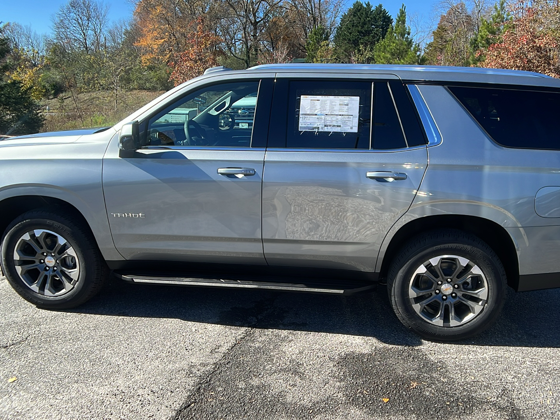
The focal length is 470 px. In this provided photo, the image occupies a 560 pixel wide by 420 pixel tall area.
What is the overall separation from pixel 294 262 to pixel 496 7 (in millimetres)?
29396

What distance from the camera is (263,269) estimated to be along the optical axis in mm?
3683

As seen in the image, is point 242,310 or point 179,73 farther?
point 179,73

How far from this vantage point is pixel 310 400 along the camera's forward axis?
9.22 ft

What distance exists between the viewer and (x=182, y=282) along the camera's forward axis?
3646 millimetres

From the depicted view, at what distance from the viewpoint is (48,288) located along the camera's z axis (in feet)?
13.0

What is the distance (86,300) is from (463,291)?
3.02 meters

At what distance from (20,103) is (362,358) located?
17.4 meters

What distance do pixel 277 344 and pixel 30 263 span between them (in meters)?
2.15

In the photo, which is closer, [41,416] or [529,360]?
[41,416]

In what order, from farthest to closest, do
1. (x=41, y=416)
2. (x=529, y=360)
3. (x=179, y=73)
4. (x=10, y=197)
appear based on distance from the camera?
(x=179, y=73) > (x=10, y=197) > (x=529, y=360) > (x=41, y=416)

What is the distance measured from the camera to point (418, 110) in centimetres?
337

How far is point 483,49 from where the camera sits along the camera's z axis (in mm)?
24291

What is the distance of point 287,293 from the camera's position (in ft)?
14.3

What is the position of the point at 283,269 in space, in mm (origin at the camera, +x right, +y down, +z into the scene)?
(27, 466, 3666)

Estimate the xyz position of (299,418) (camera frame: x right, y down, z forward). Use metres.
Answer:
(0.11, 1.18, 2.65)

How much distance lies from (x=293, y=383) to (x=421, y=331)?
1.10m

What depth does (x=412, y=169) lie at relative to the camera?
3283 mm

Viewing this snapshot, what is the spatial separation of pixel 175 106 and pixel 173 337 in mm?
1777

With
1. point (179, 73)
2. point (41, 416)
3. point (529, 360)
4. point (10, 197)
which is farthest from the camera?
point (179, 73)

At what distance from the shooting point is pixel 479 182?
3208 millimetres

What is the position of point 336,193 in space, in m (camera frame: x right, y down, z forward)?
(0.41, -0.12, 3.36)
